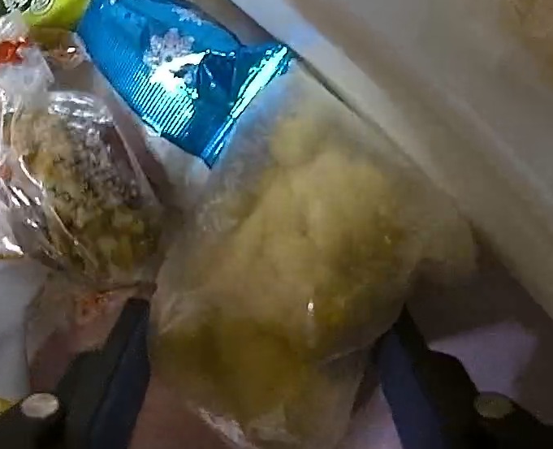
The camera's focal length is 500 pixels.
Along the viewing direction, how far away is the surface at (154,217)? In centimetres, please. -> around 12.3 centimeters
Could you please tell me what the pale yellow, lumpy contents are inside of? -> A cloudy plastic bag
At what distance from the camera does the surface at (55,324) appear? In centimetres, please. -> around 15.4 centimeters
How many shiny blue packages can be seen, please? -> One
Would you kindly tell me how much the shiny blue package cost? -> I'm sorry, but the photo doesn't show what the blue package cost.
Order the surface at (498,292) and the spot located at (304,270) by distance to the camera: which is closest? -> the spot located at (304,270)
